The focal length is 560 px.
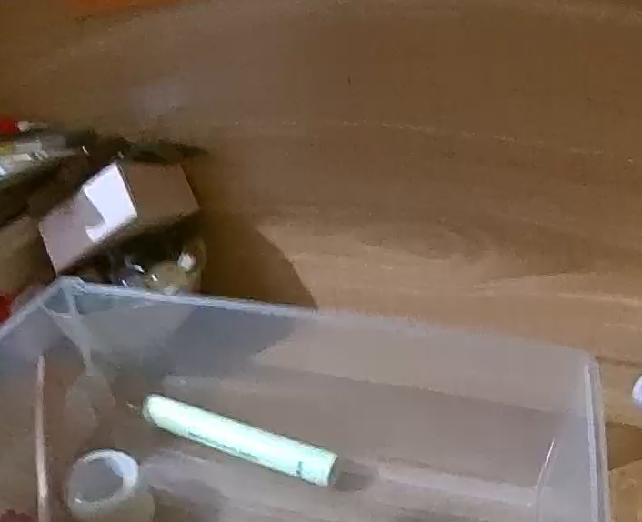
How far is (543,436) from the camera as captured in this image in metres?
0.22

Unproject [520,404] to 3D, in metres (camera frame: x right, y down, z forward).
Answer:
(0.082, 0.057, 0.216)

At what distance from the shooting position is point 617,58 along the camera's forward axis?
25.0cm

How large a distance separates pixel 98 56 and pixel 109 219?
12.9 cm

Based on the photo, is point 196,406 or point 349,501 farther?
point 196,406

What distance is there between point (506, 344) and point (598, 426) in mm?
53

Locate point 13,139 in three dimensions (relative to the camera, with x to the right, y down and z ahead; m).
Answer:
(-0.217, -0.098, 0.353)

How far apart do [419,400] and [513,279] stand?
123 mm

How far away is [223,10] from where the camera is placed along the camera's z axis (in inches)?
12.17

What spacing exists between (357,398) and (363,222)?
12.7cm

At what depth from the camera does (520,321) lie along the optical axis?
32.7 cm

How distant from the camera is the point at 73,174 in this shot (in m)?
0.30

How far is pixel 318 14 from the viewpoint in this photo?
29.5cm

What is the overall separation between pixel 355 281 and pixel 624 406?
0.18 meters

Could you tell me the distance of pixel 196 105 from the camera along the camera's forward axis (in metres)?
0.34

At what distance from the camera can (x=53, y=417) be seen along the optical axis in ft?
0.85

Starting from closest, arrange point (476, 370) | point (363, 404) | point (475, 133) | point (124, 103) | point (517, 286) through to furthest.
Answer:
point (476, 370), point (363, 404), point (475, 133), point (517, 286), point (124, 103)

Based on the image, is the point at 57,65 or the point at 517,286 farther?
the point at 57,65

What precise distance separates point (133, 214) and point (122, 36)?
132 mm

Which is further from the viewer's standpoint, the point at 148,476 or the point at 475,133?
the point at 475,133

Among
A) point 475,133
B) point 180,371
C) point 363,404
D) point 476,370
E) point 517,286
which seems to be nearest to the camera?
point 476,370

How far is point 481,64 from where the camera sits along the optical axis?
279 mm

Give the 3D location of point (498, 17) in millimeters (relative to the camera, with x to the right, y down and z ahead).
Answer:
(87, -132, 265)
